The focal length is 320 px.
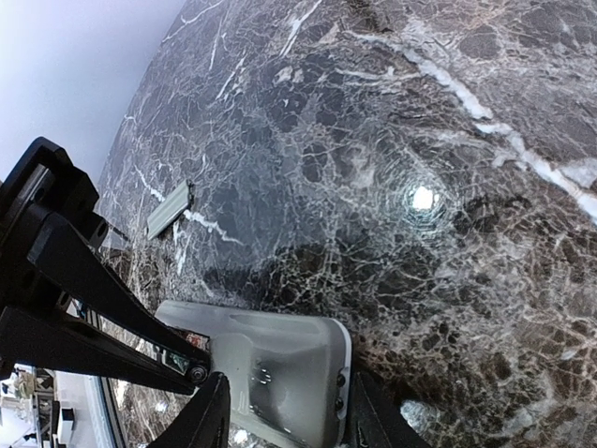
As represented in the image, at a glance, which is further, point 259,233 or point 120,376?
point 259,233

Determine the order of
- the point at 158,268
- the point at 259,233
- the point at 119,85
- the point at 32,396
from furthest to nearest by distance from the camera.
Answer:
the point at 32,396 → the point at 119,85 → the point at 158,268 → the point at 259,233

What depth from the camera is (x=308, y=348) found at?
9.5cm

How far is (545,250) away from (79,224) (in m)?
0.178

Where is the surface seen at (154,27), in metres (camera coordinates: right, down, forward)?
(-0.276, -0.380, 0.497)

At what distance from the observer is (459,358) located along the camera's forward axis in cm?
7.8

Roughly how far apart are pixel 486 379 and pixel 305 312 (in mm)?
71

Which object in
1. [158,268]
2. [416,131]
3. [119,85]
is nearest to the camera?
[416,131]

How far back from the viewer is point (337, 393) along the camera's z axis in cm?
9.0

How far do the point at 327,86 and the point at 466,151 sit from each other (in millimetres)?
78

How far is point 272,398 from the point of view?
0.098m

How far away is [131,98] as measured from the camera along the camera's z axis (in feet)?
1.793

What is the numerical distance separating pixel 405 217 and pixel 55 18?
68.0 centimetres

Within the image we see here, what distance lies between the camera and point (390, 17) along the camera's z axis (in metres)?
0.125

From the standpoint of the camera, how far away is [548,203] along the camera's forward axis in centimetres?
7.0

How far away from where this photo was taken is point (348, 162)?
124 mm

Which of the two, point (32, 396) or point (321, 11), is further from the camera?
point (32, 396)

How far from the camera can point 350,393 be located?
9.1cm

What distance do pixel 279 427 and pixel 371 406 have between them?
0.130 feet

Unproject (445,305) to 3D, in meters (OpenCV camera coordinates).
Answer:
(0.043, 0.024, 0.085)

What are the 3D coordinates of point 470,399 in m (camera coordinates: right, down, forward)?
(0.048, 0.049, 0.072)

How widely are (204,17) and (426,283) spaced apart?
1.327 ft
